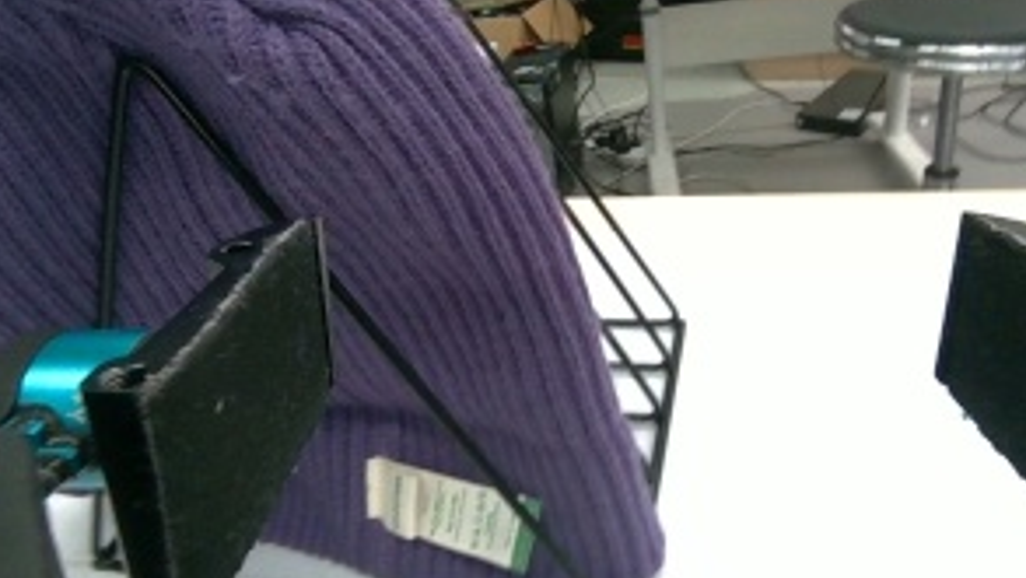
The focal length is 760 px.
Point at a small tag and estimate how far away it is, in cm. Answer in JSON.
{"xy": [449, 509], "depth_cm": 23.4}
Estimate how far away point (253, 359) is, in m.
0.079
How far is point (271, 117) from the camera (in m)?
0.156
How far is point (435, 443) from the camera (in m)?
0.238
